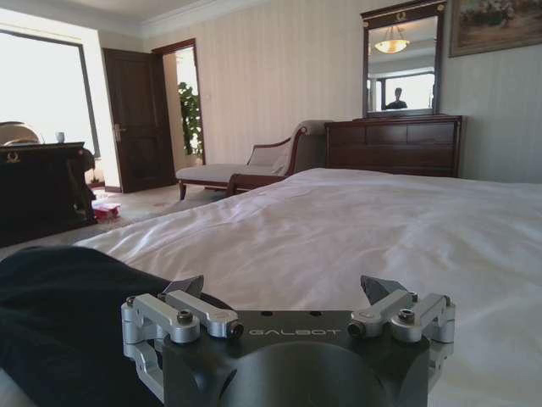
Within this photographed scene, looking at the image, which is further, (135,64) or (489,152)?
(135,64)

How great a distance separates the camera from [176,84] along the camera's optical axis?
5239mm

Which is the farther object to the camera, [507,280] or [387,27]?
[387,27]

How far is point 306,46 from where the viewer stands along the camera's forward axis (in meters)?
3.621

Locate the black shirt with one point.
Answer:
(59, 326)

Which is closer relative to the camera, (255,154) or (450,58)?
(450,58)

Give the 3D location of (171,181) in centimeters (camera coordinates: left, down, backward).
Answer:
(157.5, -39.8, -544.6)

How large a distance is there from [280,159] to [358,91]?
1066 millimetres

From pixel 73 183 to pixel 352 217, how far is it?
335.8 centimetres

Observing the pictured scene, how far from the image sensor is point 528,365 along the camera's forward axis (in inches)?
12.84

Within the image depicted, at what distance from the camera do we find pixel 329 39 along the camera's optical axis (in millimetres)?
3465

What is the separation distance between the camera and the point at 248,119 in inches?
167.82

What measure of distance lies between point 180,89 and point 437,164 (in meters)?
4.177

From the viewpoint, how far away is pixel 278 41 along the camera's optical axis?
379.7 cm

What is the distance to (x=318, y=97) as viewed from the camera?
12.037 ft

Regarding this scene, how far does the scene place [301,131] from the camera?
304.6 cm

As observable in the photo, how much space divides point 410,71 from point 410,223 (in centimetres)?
284.8

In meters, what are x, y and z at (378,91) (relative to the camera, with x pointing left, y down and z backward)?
(-1.100, -1.124, -3.250)
